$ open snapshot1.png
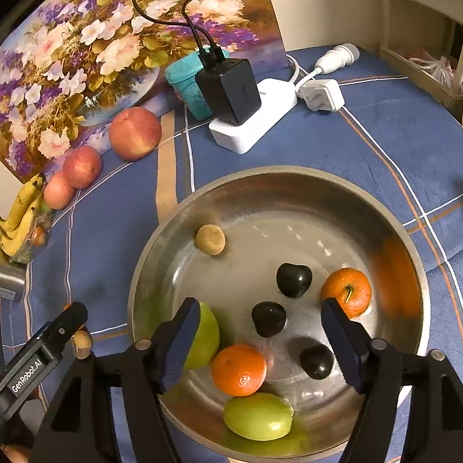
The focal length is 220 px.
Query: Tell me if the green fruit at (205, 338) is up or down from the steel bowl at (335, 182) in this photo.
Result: down
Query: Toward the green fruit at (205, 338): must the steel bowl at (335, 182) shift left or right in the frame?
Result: left
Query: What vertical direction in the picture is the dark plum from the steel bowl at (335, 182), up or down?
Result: down
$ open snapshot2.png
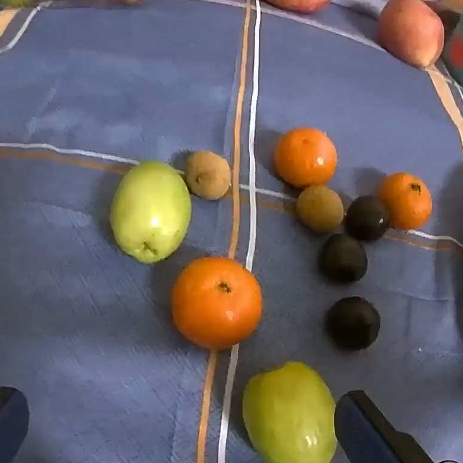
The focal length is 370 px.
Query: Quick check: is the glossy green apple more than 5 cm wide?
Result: no
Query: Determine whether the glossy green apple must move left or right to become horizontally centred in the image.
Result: right
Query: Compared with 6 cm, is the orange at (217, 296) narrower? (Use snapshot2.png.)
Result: yes
